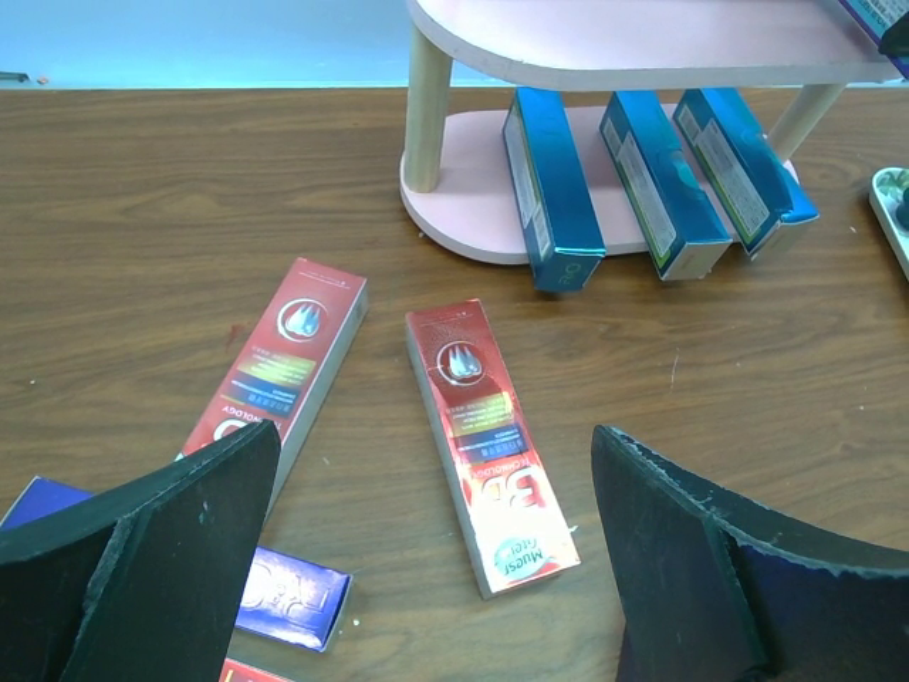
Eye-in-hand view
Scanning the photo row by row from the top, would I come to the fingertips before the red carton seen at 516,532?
yes

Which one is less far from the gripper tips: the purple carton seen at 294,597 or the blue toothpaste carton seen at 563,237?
purple carton

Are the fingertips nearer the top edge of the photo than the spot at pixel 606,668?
yes

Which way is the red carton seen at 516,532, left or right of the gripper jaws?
right

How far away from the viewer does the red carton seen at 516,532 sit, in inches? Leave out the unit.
13.0

